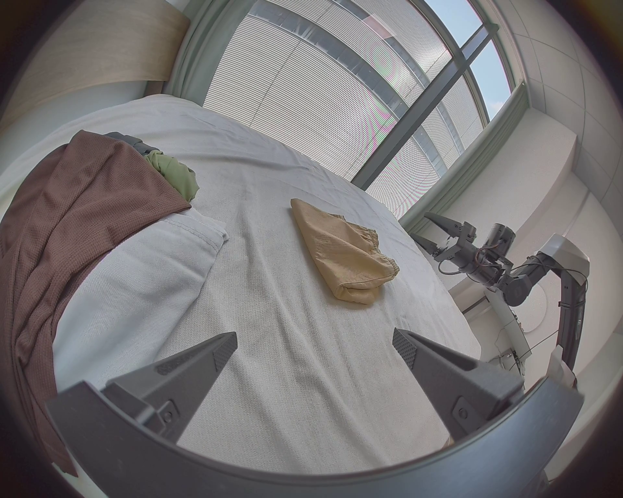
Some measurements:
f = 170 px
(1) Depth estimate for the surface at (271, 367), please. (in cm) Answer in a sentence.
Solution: Looking through the camera, the surface at (271, 367) is about 16.2 cm away.
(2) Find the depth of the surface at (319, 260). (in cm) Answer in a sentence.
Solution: From the lens, the surface at (319, 260) is about 30.5 cm away.
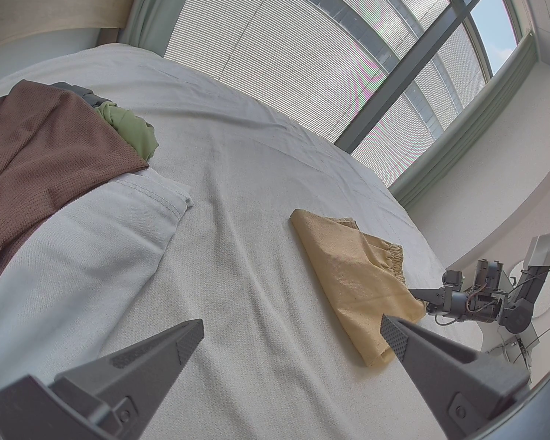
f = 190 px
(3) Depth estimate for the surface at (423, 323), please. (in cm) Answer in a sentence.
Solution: Looking through the camera, the surface at (423, 323) is about 32.4 cm away.
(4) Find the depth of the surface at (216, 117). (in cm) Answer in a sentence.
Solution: From the lens, the surface at (216, 117) is about 45.8 cm away.
